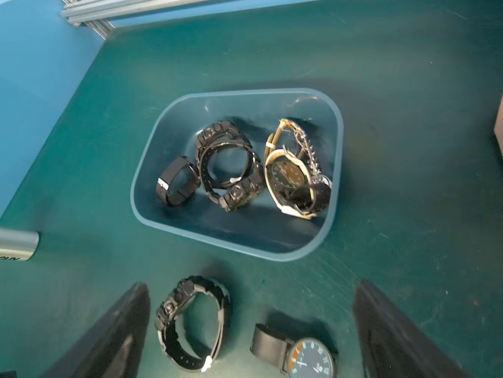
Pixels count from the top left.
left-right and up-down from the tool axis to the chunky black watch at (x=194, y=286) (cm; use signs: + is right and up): (-5.3, -13.8)
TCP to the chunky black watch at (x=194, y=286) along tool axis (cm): 11.5
